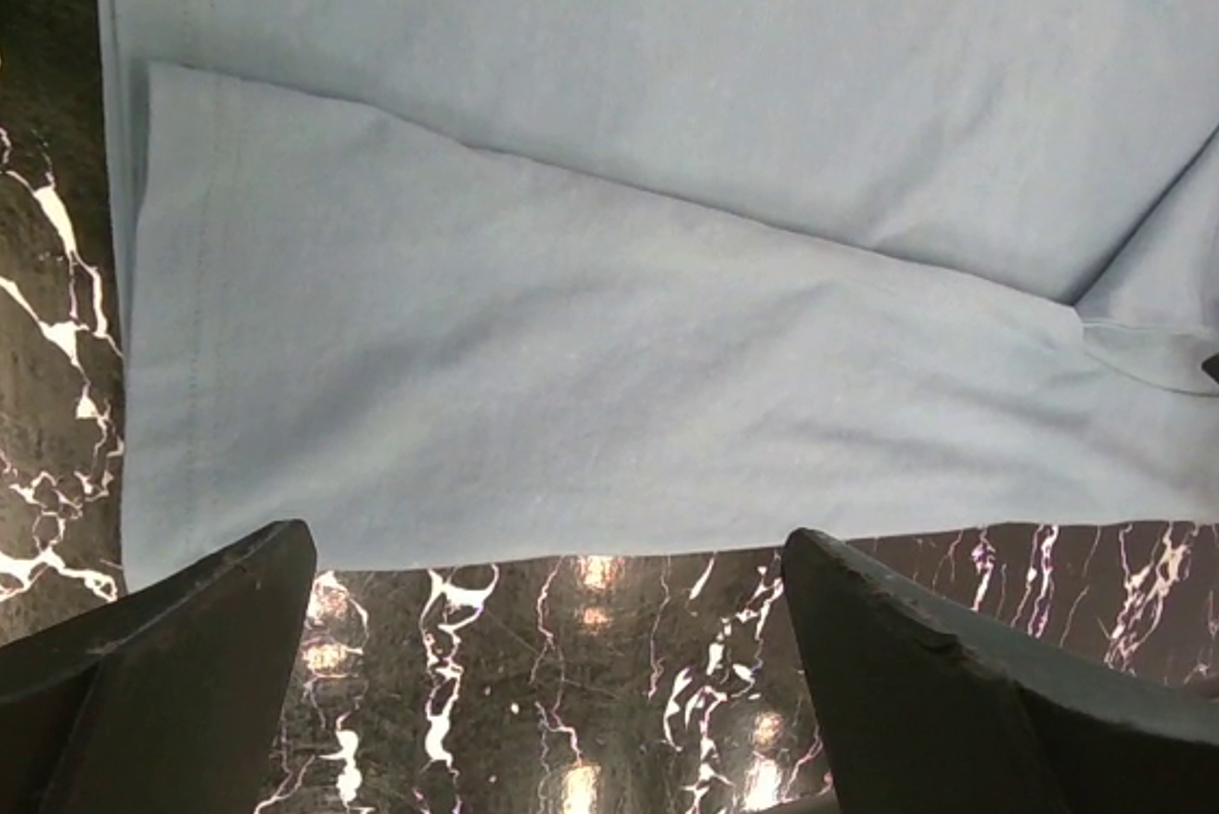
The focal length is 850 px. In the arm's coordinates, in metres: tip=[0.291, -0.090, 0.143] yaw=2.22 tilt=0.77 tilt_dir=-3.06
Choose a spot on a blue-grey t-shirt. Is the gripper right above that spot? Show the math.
Blue-grey t-shirt: at (621, 296)
Where the gripper would land: (356, 405)
Error right in the image ≈ 0.094 m
Error up in the image ≈ 0.031 m
Image right, in the arm's axes = (cos(yaw), sin(yaw)) = (cos(2.22), sin(2.22)) = (-0.605, 0.797)
Image up, in the arm's axes = (-sin(yaw), cos(yaw)) = (-0.797, -0.605)
Move = error right * image right + error up * image up = 0.094 * (-0.605, 0.797) + 0.031 * (-0.797, -0.605) = (-0.082, 0.056) m
New position = tip + move = (0.291, -0.090) + (-0.082, 0.056) = (0.209, -0.034) m
Distance to move = sqrt((-0.082)^2 + 0.056^2) = 0.099 m
Lined up (within 0.02 m)? 0.099 >= 0.02, so no
